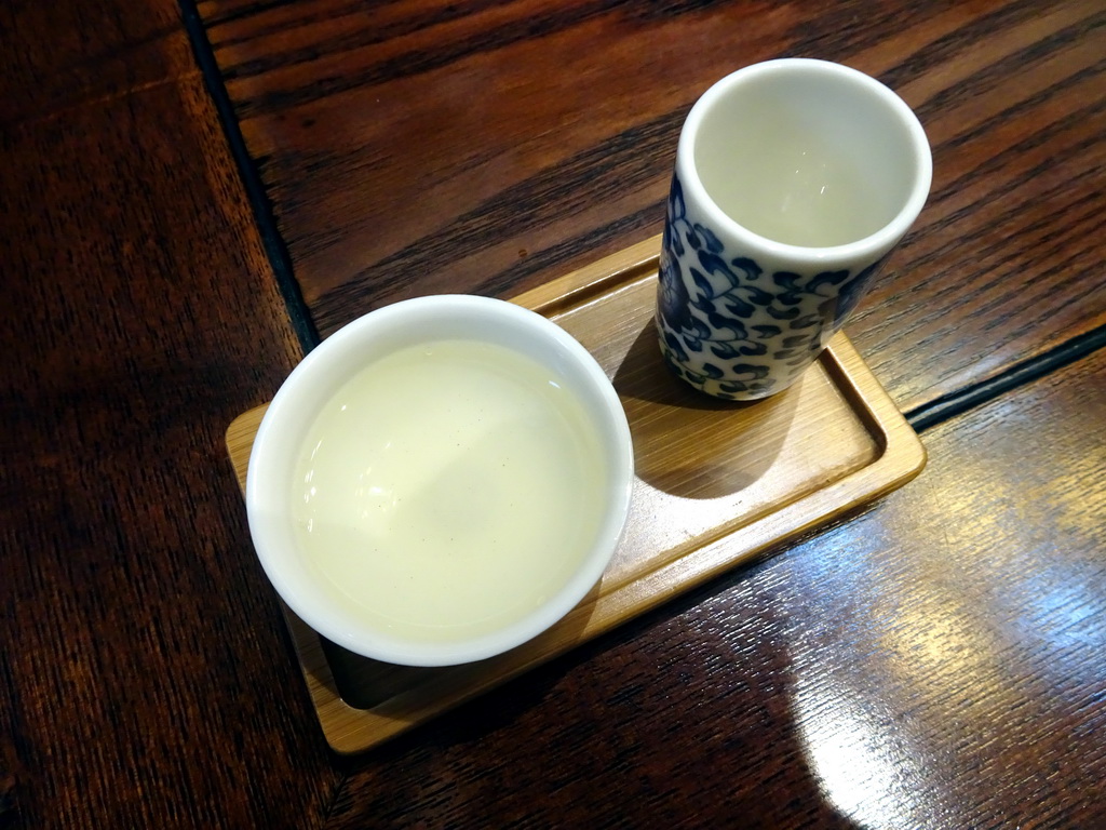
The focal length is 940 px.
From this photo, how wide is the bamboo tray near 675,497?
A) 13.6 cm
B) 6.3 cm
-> B
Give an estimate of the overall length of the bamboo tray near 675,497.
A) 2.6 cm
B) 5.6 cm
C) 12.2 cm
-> C
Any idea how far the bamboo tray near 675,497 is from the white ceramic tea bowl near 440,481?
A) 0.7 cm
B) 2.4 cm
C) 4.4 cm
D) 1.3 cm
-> C
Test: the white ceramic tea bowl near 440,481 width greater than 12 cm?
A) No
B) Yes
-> A
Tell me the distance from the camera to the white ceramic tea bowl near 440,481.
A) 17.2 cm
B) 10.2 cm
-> A
